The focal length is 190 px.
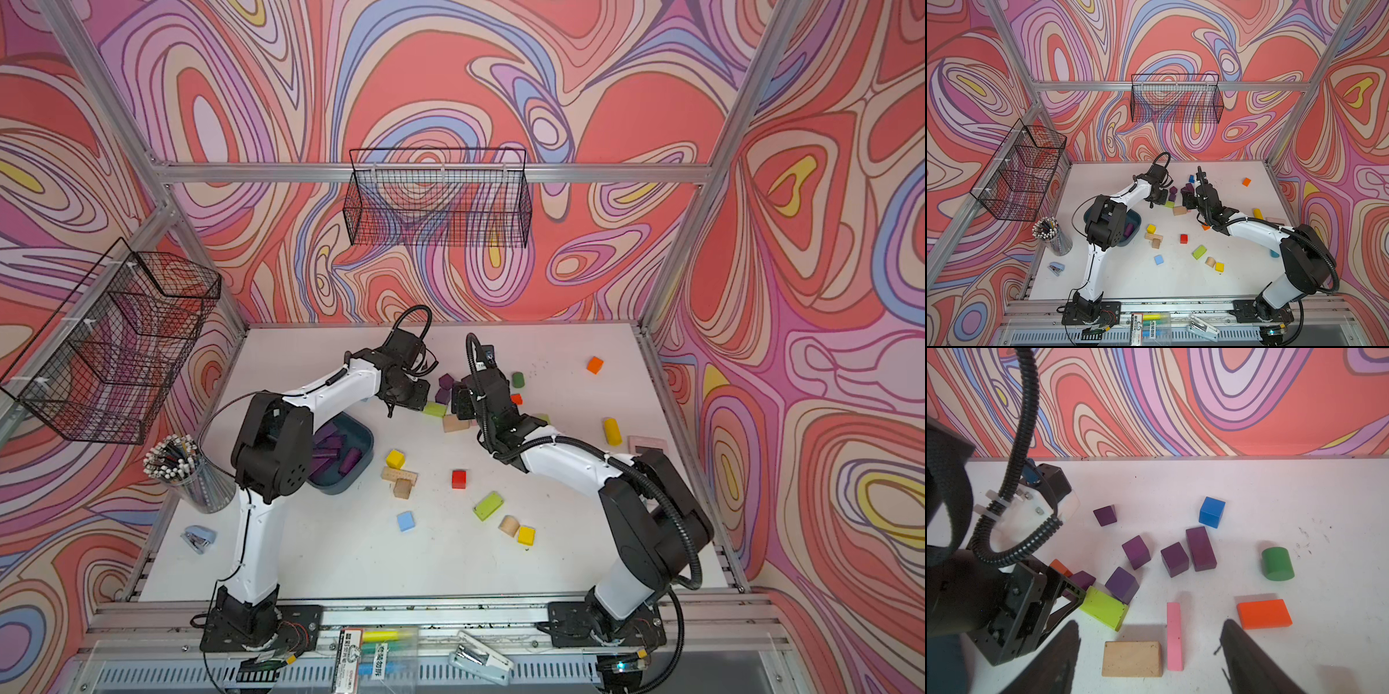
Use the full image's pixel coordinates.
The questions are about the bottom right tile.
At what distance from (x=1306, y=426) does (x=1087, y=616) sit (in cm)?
48.2

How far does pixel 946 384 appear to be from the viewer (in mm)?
410

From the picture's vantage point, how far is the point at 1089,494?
1.291ft

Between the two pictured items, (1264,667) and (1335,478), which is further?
(1335,478)

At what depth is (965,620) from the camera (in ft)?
0.437

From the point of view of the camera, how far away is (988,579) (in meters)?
0.145

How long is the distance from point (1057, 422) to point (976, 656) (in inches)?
16.90

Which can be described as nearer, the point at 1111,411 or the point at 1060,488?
the point at 1060,488

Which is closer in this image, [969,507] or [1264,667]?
[1264,667]

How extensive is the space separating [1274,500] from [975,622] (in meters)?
0.398

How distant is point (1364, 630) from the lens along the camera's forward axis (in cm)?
22.2

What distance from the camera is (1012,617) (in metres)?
0.144

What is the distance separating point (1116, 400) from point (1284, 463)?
1.147 ft

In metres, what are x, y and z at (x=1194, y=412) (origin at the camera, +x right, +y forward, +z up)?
(0.069, 0.385, 0.199)

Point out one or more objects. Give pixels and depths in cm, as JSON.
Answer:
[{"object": "pink slab", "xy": [1174, 635], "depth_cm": 21.2}]

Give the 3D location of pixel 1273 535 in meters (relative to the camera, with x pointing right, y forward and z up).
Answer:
(0.172, 0.298, -0.020)

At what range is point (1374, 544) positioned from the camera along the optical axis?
0.274m

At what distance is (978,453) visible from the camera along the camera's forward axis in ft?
1.811
